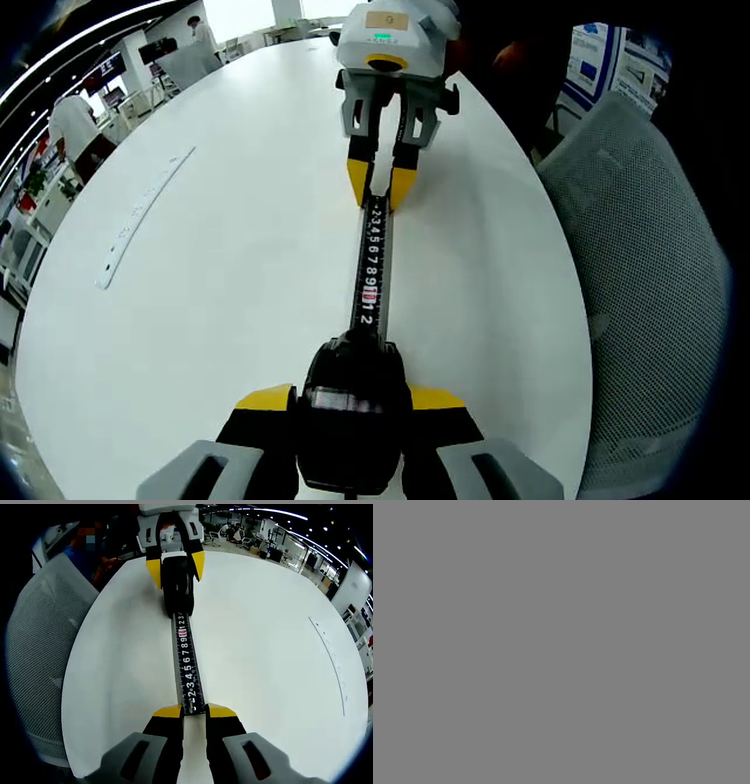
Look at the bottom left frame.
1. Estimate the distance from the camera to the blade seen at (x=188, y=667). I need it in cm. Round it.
From the lens, the blade seen at (x=188, y=667) is about 14 cm away.
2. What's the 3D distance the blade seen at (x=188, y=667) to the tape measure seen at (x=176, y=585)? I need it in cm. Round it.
As the crow flies, the blade seen at (x=188, y=667) to the tape measure seen at (x=176, y=585) is 11 cm.
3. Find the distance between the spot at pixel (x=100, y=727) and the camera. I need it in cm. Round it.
The spot at pixel (x=100, y=727) lies at roughly 10 cm from the camera.
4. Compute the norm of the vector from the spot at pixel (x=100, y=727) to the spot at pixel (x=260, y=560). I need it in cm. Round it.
In the real scene, the spot at pixel (x=100, y=727) and the spot at pixel (x=260, y=560) are separated by 83 cm, point to point.
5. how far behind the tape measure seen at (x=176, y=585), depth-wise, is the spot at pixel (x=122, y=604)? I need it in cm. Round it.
The camera's distance to the spot at pixel (x=122, y=604) is greater than its distance to the tape measure seen at (x=176, y=585) by 6 cm.
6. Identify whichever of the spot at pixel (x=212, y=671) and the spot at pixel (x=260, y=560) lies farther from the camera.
When the spot at pixel (x=212, y=671) and the spot at pixel (x=260, y=560) are compared by camera distance, the farther is the spot at pixel (x=260, y=560).
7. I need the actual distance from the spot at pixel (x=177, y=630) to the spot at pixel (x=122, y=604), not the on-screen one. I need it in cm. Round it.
The 3D distance between the spot at pixel (x=177, y=630) and the spot at pixel (x=122, y=604) comes to 15 cm.
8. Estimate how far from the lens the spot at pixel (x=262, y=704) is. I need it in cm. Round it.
The spot at pixel (x=262, y=704) is at a depth of 12 cm.
